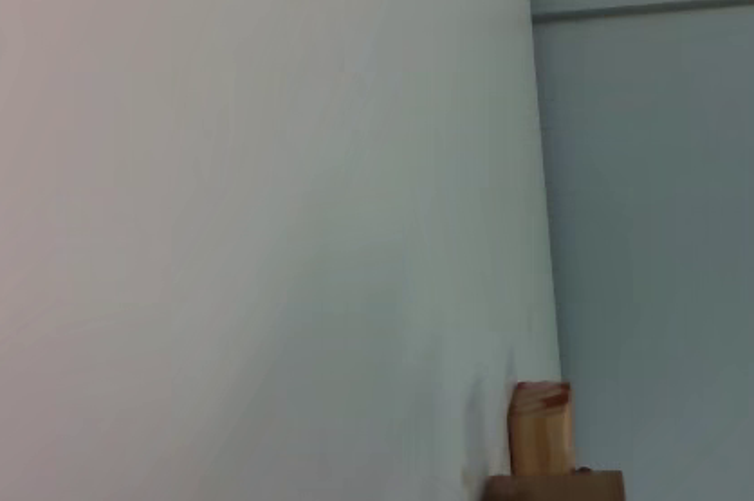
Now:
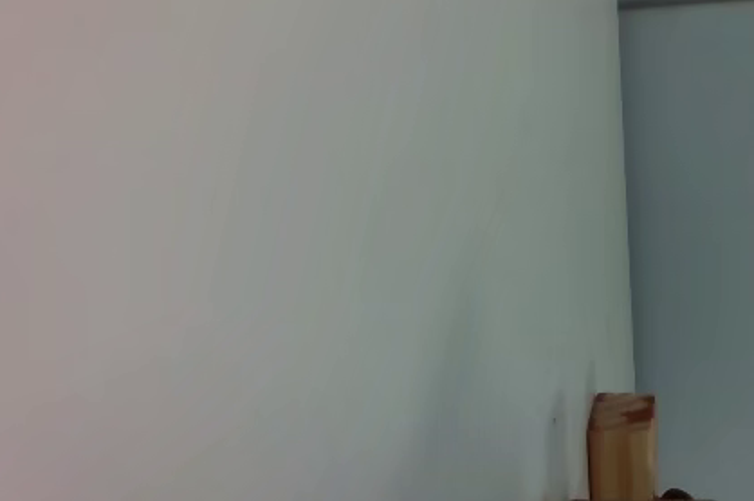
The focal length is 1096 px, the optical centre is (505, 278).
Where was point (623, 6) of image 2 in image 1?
[537, 20]
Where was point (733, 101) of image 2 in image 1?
[643, 108]
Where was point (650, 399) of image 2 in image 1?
[565, 386]
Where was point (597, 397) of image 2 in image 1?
[518, 386]
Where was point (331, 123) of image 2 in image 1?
[262, 143]
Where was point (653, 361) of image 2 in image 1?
[578, 356]
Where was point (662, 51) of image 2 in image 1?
[576, 62]
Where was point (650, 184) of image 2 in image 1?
[569, 188]
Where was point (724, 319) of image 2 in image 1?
[642, 315]
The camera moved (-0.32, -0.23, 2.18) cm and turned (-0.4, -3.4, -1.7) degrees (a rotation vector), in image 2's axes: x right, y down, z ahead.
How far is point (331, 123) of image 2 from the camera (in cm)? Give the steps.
Match in image 1: (262, 143)
Lens distortion: small
Corrected for the turn = (262, 143) rotated by (0.4, 3.4, 1.7) degrees = (333, 131)
Parallax in y = 131 - 123 = 8 px, too small to triangulate
Estimated depth ≈ 8.4 cm
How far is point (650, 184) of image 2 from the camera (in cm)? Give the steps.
Match in image 1: (569, 188)
Lens distortion: small
Corrected for the turn = (569, 188) rotated by (0.4, 3.4, 1.7) degrees = (637, 183)
Parallax in x = 637 - 650 = -13 px
Pixels from centre = 637 - 505 = 132 px
Depth = (focal length * move right - pixels from centre * move ahead) / parallax = (1096 * (-0.32) - 132 * 2.18) / (-13) = (-350.72 - 287.76) / (-13) = -638.48 / (-13) = 49.1 cm
